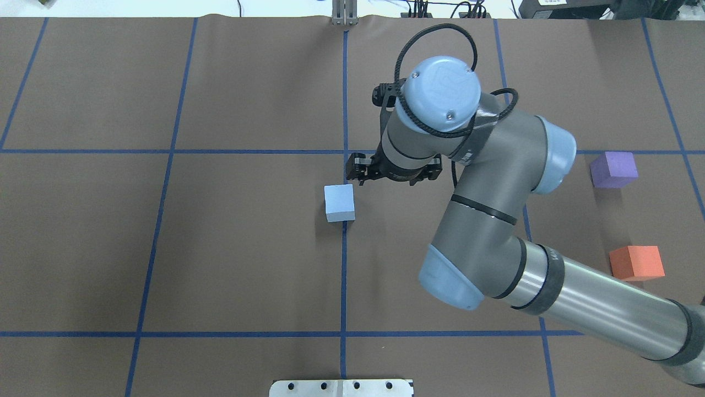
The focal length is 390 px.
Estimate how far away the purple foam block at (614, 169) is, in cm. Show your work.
Endpoints: (614, 151), (614, 187)
Real size ~ 8.1 cm
Apparent size = 187 - 151 = 36 px
Distance from the camera = focal length * real size / apparent size = 390 * 8.1 / 36 = 87.8 cm
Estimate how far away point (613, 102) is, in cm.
95.6
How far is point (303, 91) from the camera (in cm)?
96.0
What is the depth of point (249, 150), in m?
0.898
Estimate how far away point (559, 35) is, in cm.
102.8
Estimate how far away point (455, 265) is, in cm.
40.5
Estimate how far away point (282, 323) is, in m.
0.763
